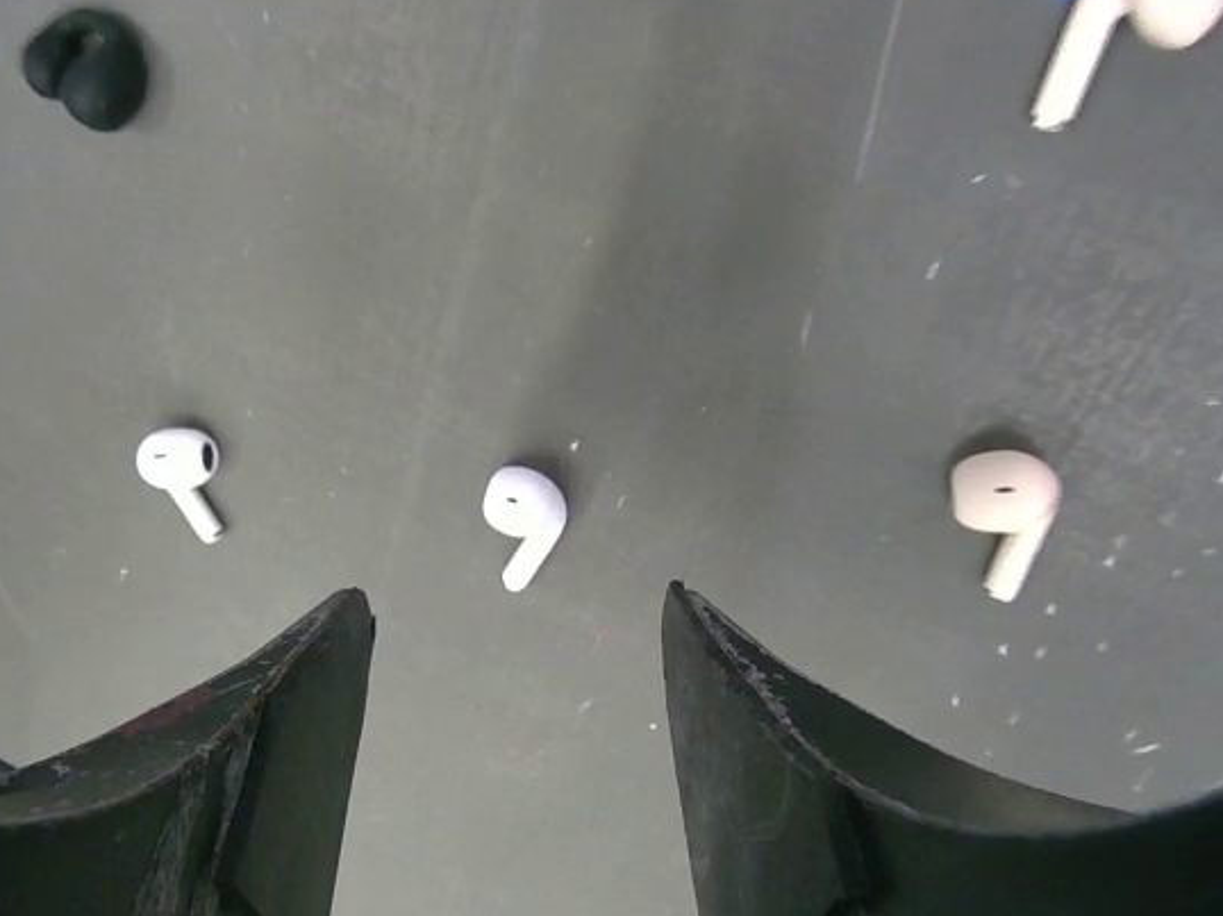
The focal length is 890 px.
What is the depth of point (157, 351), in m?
0.220
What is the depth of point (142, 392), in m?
0.226
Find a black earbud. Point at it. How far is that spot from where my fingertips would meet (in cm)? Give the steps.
Where the fingertips would meet: at (516, 608), depth: about 14.9 cm
Black earbud: at (87, 57), depth: about 18.6 cm
Ahead = object depth - fingertip depth = 18.6 - 14.9 = 3.7 cm
Right of the fingertips: about -9.2 cm
Down from the fingertips: about -11.1 cm
Distance = sqrt(ahead^2 + right^2 + down^2) = sqrt(3.7^2 + (-9.2)^2 + (-11.1)^2) = 14.9 cm
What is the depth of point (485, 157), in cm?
17.7
